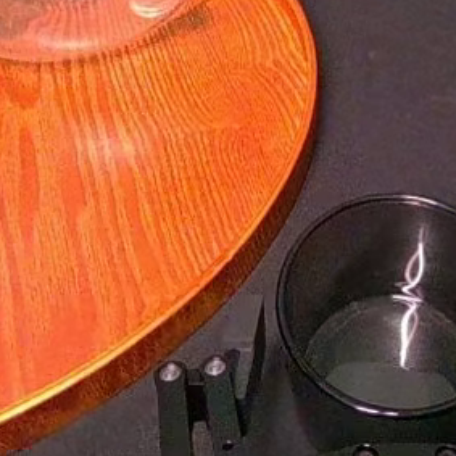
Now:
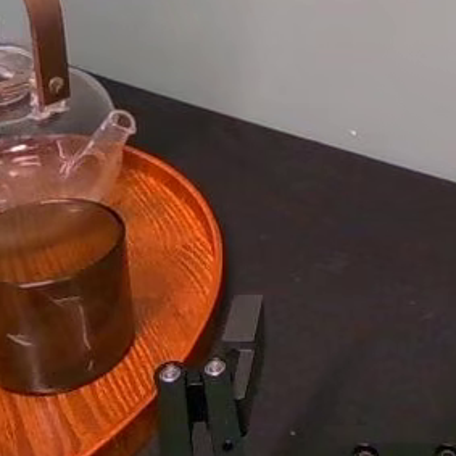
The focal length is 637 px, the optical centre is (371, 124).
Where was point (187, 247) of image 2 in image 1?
[279, 64]
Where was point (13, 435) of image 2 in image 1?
[77, 286]
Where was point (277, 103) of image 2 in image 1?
out of view
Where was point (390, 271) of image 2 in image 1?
out of view
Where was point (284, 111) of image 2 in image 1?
out of view
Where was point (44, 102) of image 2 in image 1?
out of view
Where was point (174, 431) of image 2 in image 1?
on the gripper
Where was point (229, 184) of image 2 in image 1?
out of view
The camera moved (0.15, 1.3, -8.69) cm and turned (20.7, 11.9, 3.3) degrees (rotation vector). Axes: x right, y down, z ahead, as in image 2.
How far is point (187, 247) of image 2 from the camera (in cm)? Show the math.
Match in image 1: (279, 64)
Lens distortion: small
With the camera's turn undone = (279, 64) rotated by (-20.7, -11.9, -3.3) degrees = (134, 313)
Shift in y = 313 - 247 = 66 px
Pixels from centre = 313 - 124 = 189 px
Depth = (focal length * move down - pixels from centre * move ahead) / shift = (637 * 1.3 - 189 * (-8.69)) / 66 = (828.1 - (-1642.41)) / 66 = 2470.51 / 66 = 37.4 cm
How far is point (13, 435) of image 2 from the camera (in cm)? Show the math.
Match in image 1: (77, 286)
Lens distortion: too large to triangulate
Estimated depth ~ 25.3 cm
